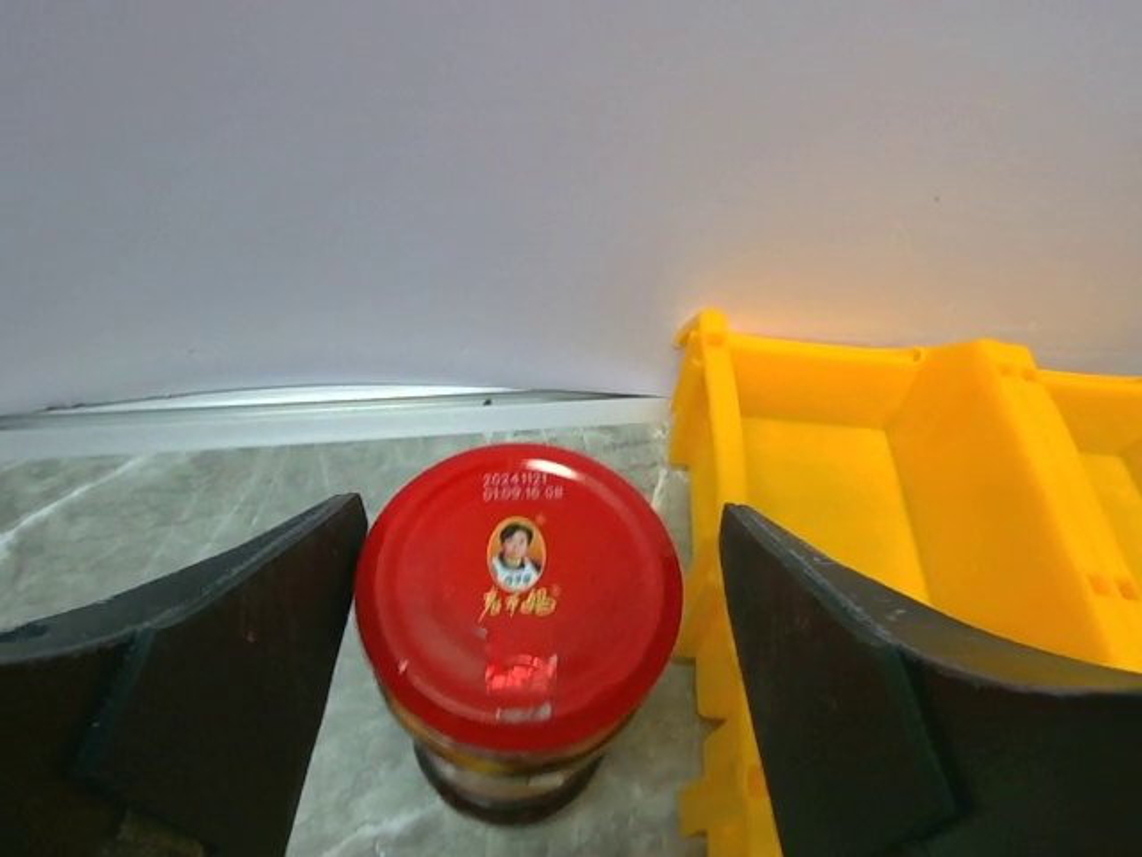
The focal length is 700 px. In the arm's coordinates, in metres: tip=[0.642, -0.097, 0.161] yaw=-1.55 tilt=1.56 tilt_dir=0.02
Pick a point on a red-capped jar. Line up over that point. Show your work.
Red-capped jar: at (520, 599)
Spot straight below the gripper: (540, 516)
Gap right in the image ≈ -0.004 m
Gap up in the image ≈ -0.026 m
Image right, in the arm's axes = (cos(yaw), sin(yaw)) = (cos(-1.55), sin(-1.55)) = (0.021, -1.000)
Image up, in the arm's axes = (-sin(yaw), cos(yaw)) = (1.000, 0.021)
Move = gap right * image right + gap up * image up = -0.004 * (0.021, -1.000) + (-0.026) * (1.000, 0.021) = (-0.026, 0.003) m
Goal = tip + move = (0.642, -0.097) + (-0.026, 0.003) = (0.616, -0.094) m
Length of the move = sqrt((-0.026)^2 + 0.003^2) = 0.026 m
Lined up to begin with (within 0.02 m)? 0.026 >= 0.02, so no
